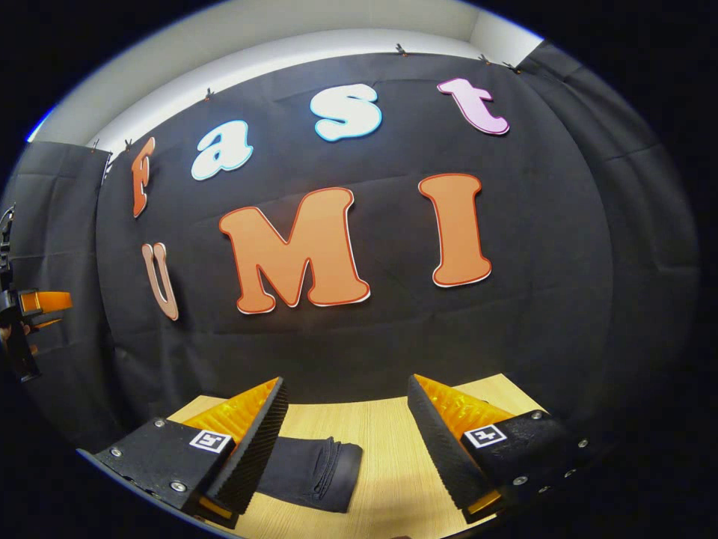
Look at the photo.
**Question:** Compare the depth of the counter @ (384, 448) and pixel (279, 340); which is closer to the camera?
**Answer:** The nearer one is the counter @ (384, 448).

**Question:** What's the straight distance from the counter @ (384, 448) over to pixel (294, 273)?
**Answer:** My estimate is 0.529 meters.

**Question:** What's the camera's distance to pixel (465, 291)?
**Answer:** I'd say 0.564 meters.

